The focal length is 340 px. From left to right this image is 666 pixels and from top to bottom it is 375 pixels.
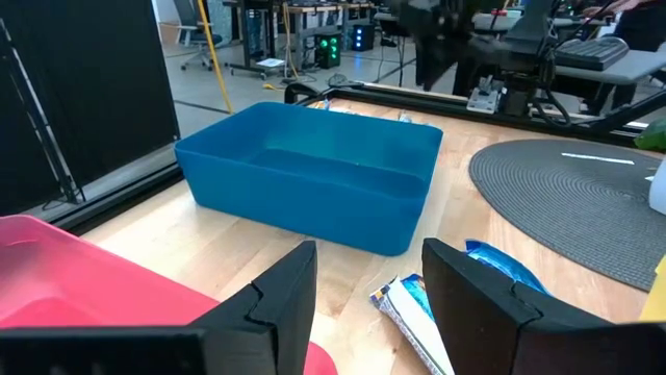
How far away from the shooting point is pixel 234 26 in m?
3.188

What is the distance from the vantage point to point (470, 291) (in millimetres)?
75

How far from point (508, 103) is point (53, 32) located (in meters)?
1.591

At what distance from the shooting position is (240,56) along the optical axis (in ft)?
10.386

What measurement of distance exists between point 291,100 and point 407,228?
1.465 ft

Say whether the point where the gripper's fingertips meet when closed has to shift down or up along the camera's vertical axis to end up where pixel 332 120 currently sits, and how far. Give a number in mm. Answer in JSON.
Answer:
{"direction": "up", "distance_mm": 106}

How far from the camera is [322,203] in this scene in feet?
0.943

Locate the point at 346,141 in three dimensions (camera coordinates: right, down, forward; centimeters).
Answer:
(1.3, -6.2, 42.3)

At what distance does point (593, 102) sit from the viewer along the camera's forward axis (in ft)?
2.410

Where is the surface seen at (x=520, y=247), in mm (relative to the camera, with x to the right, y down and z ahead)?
(180, 55, 326)

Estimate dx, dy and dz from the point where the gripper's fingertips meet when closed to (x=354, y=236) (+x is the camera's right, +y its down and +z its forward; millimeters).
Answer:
(6, 22, 190)

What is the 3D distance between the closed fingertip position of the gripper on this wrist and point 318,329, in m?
0.152

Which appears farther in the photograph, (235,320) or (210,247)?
(210,247)

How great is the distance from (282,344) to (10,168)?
1685 millimetres

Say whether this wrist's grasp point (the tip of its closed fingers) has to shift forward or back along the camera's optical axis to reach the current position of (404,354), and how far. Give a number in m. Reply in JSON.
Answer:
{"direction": "forward", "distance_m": 0.115}

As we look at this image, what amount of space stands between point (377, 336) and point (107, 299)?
18.2cm

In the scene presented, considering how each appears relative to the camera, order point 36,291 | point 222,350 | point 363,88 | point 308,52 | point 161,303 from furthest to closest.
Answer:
point 308,52 → point 363,88 → point 36,291 → point 161,303 → point 222,350

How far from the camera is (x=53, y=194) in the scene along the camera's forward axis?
139.5 centimetres

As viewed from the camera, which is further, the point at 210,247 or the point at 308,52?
the point at 308,52

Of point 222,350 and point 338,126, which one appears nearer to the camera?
point 222,350

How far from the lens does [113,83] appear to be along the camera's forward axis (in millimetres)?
1521

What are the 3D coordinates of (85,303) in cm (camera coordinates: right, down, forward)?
(-17.8, 8.0, 23.7)

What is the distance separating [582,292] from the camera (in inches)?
11.07

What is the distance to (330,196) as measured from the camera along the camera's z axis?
0.914 feet

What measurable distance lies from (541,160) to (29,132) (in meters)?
1.666

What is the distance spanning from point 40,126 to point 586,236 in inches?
67.34

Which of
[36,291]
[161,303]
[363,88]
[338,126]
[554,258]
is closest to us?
[161,303]
